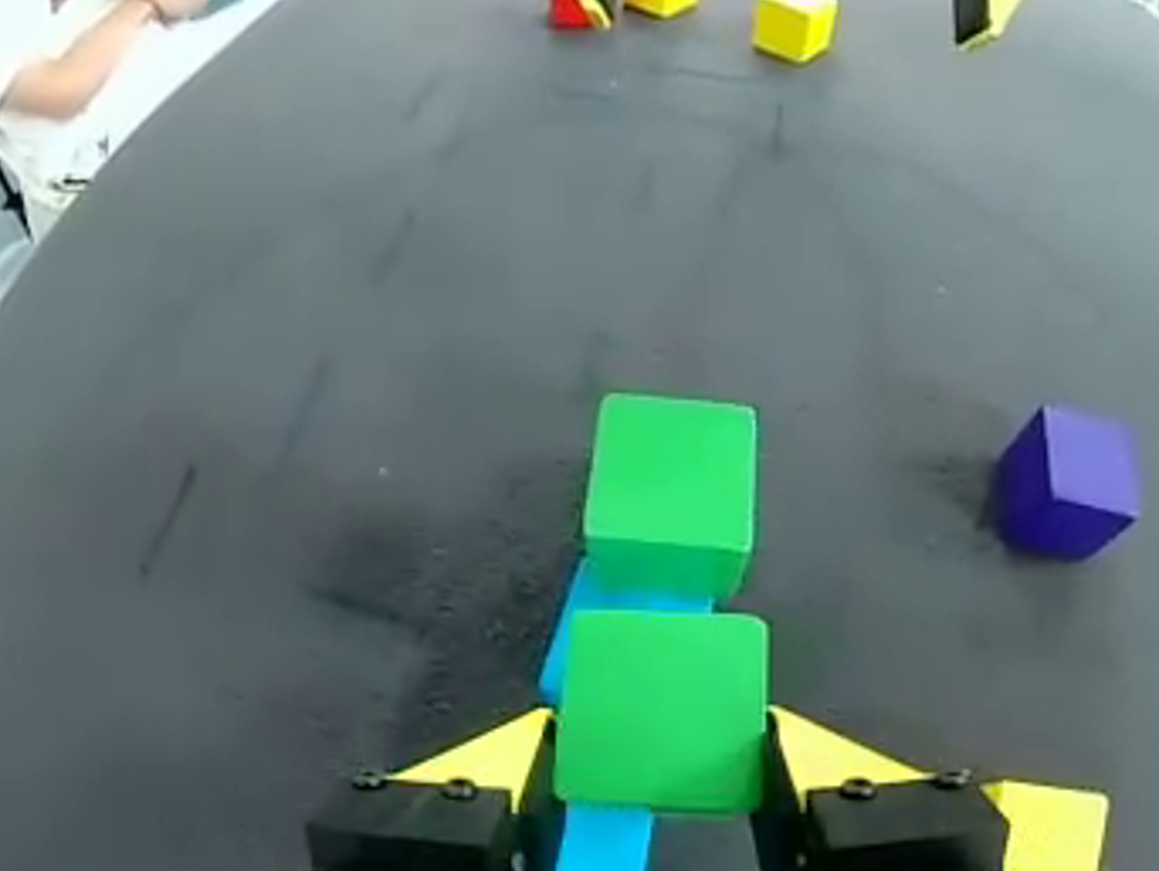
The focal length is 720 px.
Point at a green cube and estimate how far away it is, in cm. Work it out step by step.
Position in the image: (665, 689)
Edges: (562, 705), (765, 717)
Apparent size = √((765 − 562)² + (717 − 705)²) = 203 px
Physical size ≈ 3.1 cm
Distance = focal length × physical size ÷ apparent size = 720 × 3.1 ÷ 203 = 11.0 cm
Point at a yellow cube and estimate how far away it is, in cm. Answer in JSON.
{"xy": [794, 25], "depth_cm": 30.1}
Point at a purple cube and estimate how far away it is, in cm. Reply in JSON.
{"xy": [1065, 486], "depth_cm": 16.6}
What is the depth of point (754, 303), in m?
0.233
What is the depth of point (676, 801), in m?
0.096
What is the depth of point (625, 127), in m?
0.282
